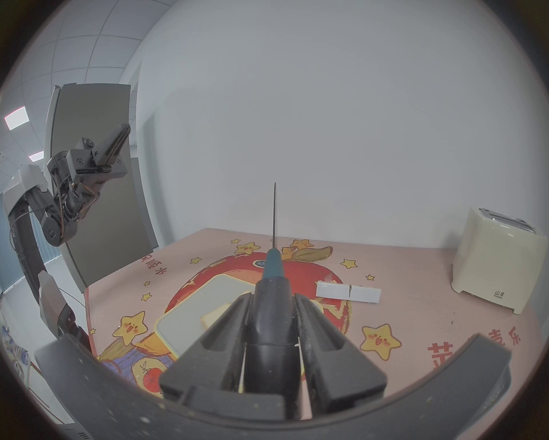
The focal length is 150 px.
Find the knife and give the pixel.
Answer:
(273, 229)

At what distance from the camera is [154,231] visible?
1.17 meters

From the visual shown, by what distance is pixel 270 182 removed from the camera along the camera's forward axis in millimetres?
500

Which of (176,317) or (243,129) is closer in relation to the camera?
(176,317)

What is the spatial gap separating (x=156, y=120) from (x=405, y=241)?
1.43m

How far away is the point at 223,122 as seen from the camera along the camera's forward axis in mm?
505

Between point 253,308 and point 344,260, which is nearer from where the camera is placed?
point 253,308

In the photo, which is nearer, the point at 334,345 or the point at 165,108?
the point at 334,345

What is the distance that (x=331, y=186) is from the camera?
0.41m

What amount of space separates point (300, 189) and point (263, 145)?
0.20 meters

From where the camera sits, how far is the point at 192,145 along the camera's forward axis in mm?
616

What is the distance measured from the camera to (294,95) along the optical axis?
372 mm

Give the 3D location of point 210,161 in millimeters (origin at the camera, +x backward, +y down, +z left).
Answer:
(-596, -256, 269)

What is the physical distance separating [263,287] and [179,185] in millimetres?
893

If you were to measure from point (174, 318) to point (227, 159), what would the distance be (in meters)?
0.54

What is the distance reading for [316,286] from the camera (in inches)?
11.11

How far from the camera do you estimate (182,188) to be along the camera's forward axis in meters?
0.75

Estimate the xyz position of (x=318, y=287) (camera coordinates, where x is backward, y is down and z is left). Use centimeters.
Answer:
(-25.7, 12.5, -8.6)
